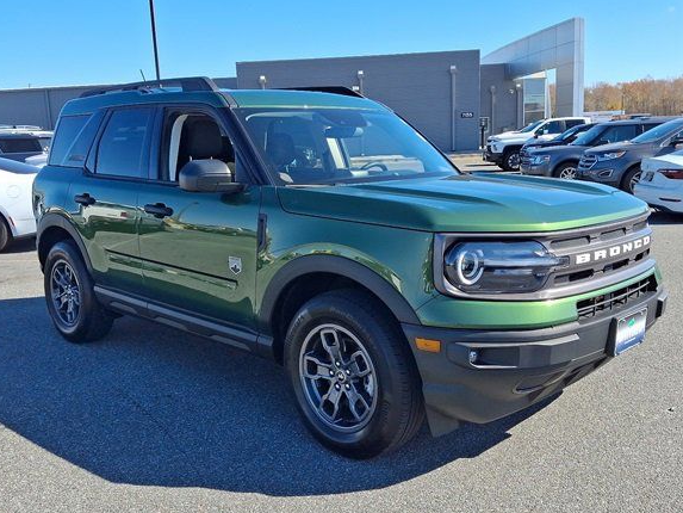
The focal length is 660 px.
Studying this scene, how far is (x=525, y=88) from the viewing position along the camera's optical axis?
41.8m

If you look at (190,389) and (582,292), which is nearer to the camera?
(582,292)

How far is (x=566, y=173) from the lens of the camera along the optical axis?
15295mm

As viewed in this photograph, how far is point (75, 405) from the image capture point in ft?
13.7

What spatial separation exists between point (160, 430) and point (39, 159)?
13139mm

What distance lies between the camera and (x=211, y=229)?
3933 mm

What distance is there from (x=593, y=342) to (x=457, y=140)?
3606cm

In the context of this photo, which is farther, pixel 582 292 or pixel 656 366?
pixel 656 366

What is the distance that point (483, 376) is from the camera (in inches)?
114

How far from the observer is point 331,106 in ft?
15.0

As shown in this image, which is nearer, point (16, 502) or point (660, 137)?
point (16, 502)

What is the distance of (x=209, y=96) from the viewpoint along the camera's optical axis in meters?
4.19

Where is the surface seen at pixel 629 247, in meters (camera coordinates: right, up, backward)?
(1.49, 0.05, -3.44)

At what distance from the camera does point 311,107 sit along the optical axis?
14.5 ft

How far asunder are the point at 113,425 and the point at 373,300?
1786mm

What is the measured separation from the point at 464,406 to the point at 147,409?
211 cm

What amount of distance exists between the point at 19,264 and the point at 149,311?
18.9ft

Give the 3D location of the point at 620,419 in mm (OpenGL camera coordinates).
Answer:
(1582, -923, -3784)

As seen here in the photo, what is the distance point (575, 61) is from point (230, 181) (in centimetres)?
3486

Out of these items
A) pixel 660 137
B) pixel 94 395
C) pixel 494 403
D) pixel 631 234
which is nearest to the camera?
pixel 494 403

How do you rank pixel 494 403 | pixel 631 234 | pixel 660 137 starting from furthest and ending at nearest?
pixel 660 137, pixel 631 234, pixel 494 403

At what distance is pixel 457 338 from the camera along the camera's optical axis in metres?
2.89

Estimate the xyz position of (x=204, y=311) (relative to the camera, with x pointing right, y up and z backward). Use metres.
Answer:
(-0.86, -0.35, -4.13)
